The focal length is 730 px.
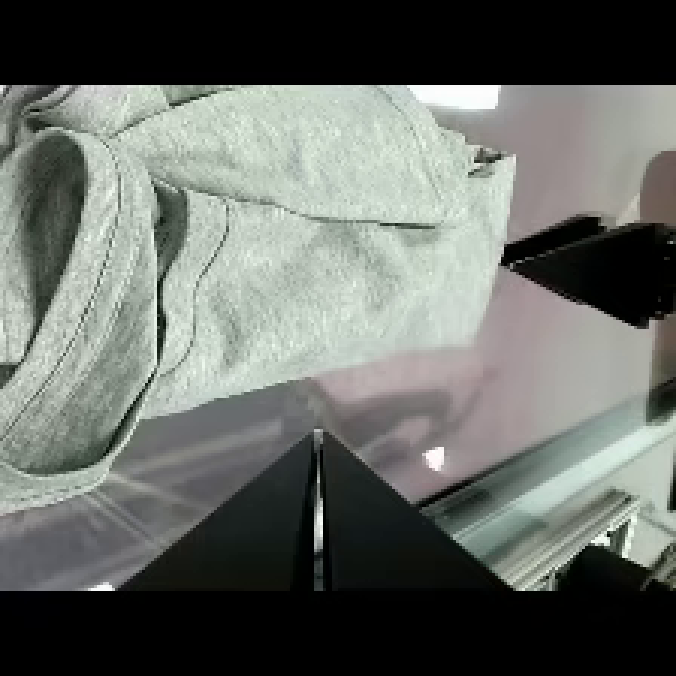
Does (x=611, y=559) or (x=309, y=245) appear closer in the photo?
(x=309, y=245)

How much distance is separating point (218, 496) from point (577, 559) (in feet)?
1.691

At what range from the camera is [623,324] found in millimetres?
745

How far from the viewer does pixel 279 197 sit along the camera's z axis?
0.335 m

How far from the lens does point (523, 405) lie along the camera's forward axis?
0.636 meters

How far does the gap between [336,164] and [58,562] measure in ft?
0.748

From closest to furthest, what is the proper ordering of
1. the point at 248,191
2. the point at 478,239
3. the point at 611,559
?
the point at 248,191
the point at 478,239
the point at 611,559

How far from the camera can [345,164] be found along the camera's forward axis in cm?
36.2

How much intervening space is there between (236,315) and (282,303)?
2.6 centimetres

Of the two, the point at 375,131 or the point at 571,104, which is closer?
the point at 375,131

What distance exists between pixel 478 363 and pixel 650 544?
693 millimetres

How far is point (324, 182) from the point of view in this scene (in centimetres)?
35.2

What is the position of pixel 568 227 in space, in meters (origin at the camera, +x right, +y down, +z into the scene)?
(0.201, -0.096, 0.573)

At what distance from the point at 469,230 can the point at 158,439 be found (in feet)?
0.788

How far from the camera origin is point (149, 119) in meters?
0.285

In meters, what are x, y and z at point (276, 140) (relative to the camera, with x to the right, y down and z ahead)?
(-0.018, -0.095, 0.330)

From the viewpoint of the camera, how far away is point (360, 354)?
1.394 ft

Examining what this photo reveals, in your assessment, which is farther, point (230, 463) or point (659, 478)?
point (659, 478)

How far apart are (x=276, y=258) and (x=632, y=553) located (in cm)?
87.5

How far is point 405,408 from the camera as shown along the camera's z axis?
1.643 ft

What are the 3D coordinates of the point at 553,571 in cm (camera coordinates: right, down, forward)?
(24.3, 22.6, 73.6)

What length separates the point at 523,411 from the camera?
2.102 ft

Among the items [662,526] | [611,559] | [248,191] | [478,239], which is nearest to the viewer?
[248,191]
